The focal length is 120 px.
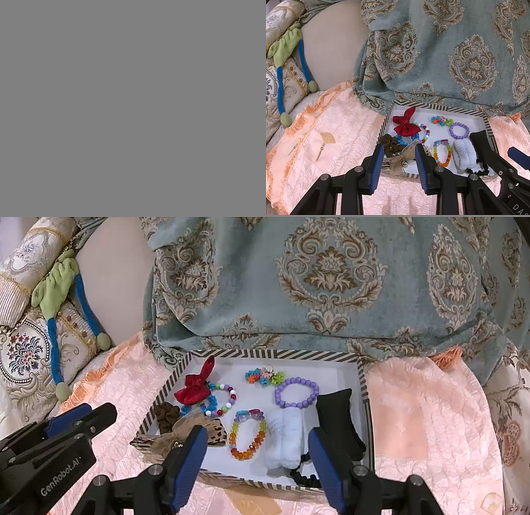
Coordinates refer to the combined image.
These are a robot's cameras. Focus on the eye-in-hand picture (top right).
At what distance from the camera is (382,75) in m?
0.404

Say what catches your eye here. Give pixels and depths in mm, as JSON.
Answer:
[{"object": "patterned blue cover", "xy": [456, 46], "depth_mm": 343}, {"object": "peach quilt", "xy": [339, 122], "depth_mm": 356}, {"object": "tray", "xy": [437, 108], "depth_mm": 365}]

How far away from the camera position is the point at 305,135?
0.989 ft

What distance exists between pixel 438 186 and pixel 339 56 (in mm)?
616

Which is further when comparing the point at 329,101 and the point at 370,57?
the point at 329,101

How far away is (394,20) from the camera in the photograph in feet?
1.088

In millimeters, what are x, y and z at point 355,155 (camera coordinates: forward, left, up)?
(256, 106, -115)

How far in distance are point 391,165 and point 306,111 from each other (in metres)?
0.402

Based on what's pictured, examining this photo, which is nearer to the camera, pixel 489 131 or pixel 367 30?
pixel 489 131

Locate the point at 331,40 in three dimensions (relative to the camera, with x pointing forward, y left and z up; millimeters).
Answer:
(445, 333, 341)

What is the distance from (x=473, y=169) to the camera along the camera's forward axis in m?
0.219

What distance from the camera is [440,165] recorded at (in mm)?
235

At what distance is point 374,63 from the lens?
402 millimetres

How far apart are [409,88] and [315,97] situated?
52.1 centimetres

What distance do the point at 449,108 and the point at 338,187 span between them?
0.366 metres

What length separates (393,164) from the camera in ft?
0.703

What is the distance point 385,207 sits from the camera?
16.8 cm

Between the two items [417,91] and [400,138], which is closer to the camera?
[400,138]
